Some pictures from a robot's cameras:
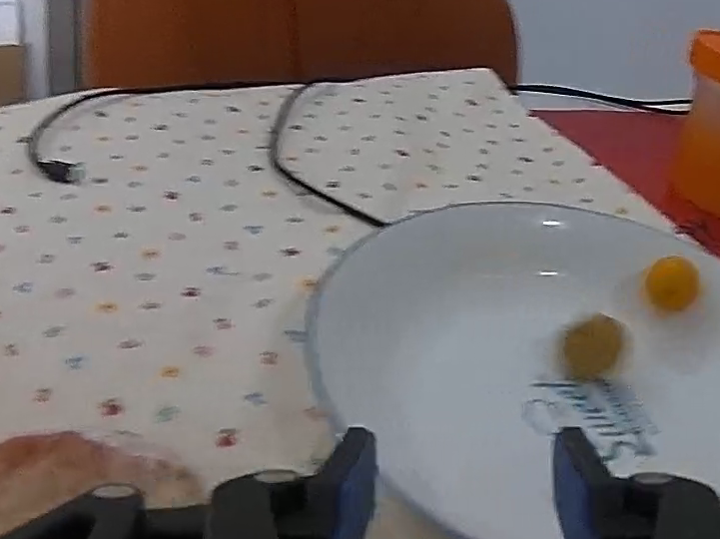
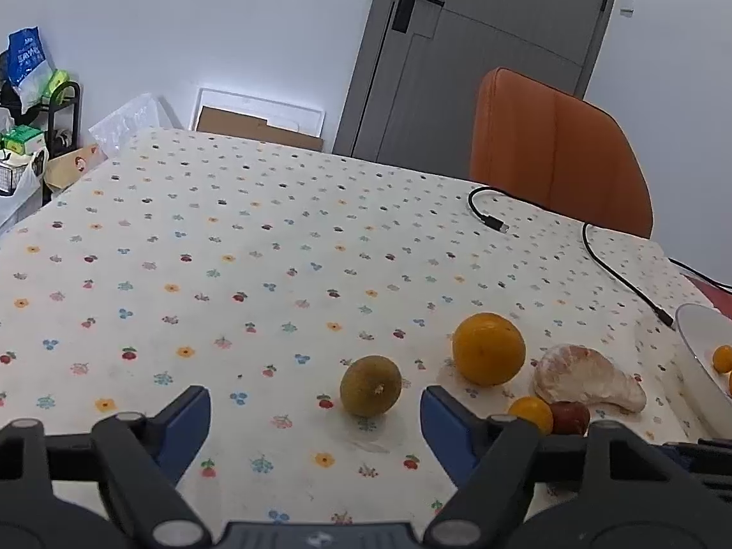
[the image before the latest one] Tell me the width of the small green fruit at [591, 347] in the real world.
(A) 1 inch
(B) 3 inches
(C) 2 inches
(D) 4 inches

(A) 1 inch

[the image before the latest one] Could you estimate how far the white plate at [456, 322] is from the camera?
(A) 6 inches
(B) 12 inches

(B) 12 inches

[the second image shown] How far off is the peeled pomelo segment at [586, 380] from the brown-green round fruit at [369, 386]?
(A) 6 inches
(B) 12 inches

(A) 6 inches

